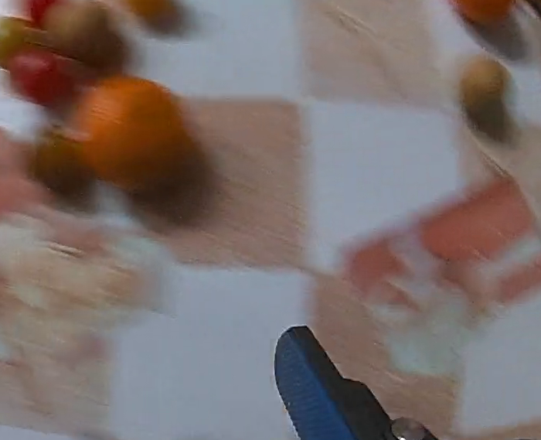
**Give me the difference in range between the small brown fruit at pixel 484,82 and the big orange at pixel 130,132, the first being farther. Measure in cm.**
approximately 3.5cm

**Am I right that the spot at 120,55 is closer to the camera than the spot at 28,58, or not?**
no

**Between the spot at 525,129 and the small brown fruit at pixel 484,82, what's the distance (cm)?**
approximately 4.2cm

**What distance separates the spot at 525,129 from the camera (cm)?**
approximately 19.8cm

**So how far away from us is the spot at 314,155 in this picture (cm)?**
approximately 17.9cm

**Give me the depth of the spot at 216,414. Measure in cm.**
approximately 15.7cm

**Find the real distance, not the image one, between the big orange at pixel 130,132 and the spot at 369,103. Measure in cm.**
approximately 9.8cm

